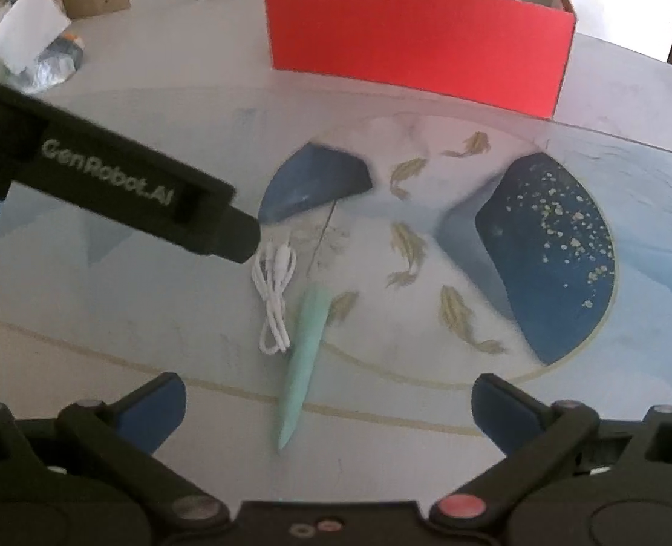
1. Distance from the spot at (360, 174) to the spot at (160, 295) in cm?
16.0 cm
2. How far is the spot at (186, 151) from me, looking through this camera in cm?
34.4 cm
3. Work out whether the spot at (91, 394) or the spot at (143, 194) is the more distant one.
the spot at (91, 394)
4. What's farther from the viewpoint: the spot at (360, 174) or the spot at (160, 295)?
the spot at (360, 174)
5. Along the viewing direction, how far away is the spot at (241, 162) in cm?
33.0 cm
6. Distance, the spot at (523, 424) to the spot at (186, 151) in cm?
32.7 cm
